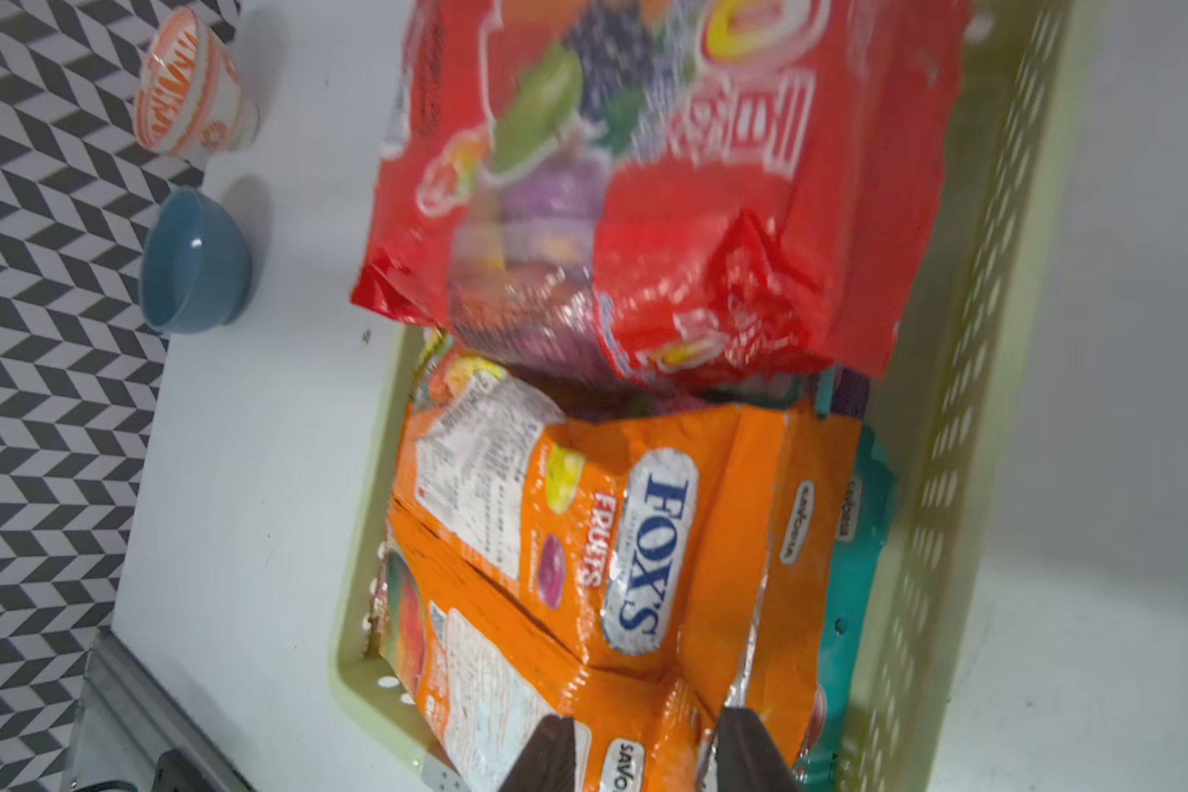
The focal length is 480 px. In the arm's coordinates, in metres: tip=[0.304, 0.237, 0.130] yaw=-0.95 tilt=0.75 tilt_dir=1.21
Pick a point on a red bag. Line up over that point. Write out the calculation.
Red bag: pixel (619, 220)
Spot straight below the gripper: (676, 696)
Gap right in the picture: about -0.003 m
Gap up in the picture: about 0.101 m
Picture right, in the arm's axes = (cos(yaw), sin(yaw)) = (cos(-0.95), sin(-0.95)) = (0.582, -0.813)
Picture up, in the arm's axes = (-sin(yaw), cos(yaw)) = (0.813, 0.582)
Move = gap right * picture right + gap up * picture up = -0.003 * (0.582, -0.813) + 0.101 * (0.813, 0.582) = (0.080, 0.061) m
Target = tip + move = (0.304, 0.237) + (0.080, 0.061) = (0.384, 0.298) m
Distance to move = sqrt(0.080^2 + 0.061^2) = 0.101 m
Lined up to begin with (within 0.02 m)? 0.101 >= 0.02, so no
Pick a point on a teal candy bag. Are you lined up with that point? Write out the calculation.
Teal candy bag: pixel (865, 517)
Spot straight below the gripper: (676, 696)
Gap right in the picture: about 0.041 m
Gap up in the picture: about 0.040 m
Picture right, in the arm's axes = (cos(yaw), sin(yaw)) = (cos(-0.95), sin(-0.95)) = (0.582, -0.813)
Picture up, in the arm's axes = (-sin(yaw), cos(yaw)) = (0.813, 0.582)
Move = gap right * picture right + gap up * picture up = 0.041 * (0.582, -0.813) + 0.040 * (0.813, 0.582) = (0.056, -0.010) m
Target = tip + move = (0.304, 0.237) + (0.056, -0.010) = (0.360, 0.227) m
Distance to move = sqrt(0.056^2 + (-0.010)^2) = 0.057 m
Lined up (within 0.02 m)? 0.057 >= 0.02, so no
